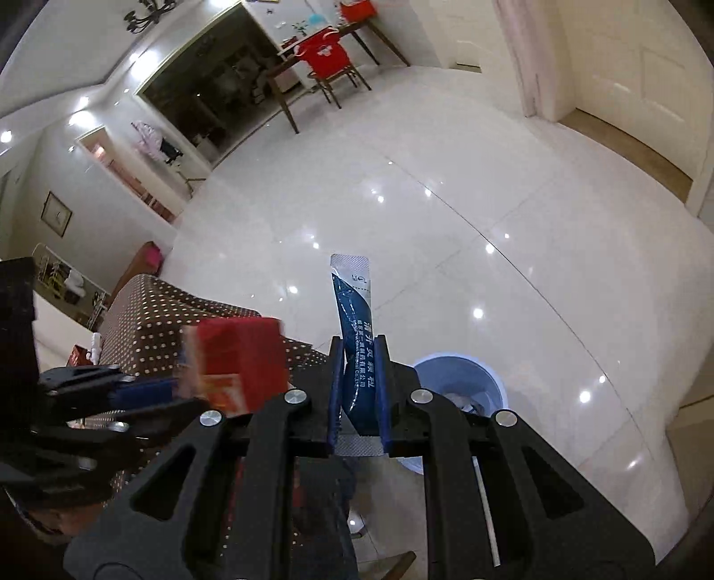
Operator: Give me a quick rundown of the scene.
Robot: It's a tilted view of a bright room with a shiny pale tiled floor, with a table and red-covered seating at the far end. In the foreground, black gripper jaws hold a slim blue and white packet above a round blue container. A brown polka-dot cloth is on the left and pale doors are on the right.
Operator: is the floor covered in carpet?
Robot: no, it's shiny tile
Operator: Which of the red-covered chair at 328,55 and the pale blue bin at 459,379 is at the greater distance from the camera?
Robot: The red-covered chair, it's more distant.
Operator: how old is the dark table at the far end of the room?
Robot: can't tell from a photo
